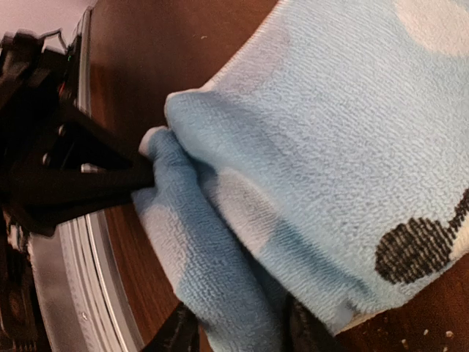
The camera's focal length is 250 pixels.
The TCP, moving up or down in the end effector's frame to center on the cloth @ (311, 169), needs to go 5.5cm up.
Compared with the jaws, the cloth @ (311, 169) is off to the right.
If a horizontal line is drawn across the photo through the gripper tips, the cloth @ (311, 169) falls above it.
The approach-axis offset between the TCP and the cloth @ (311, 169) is 1.6cm.
